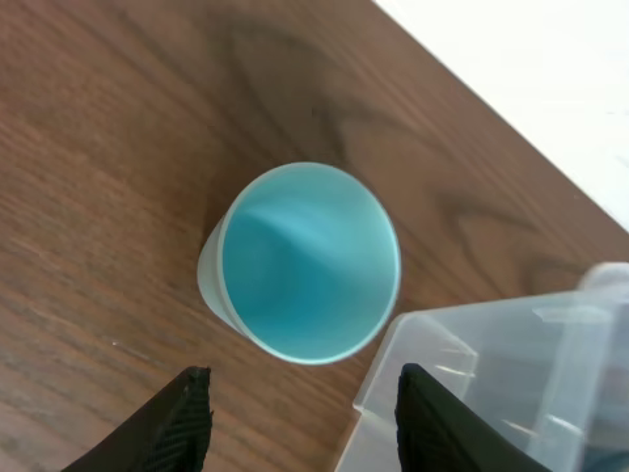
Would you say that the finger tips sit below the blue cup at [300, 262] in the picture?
Yes.
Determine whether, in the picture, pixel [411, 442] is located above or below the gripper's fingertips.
In the picture, pixel [411, 442] is below the gripper's fingertips.
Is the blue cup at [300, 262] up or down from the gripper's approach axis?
The gripper should go down.
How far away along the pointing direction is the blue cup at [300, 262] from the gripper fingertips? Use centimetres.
About 13.7 cm along the axis.
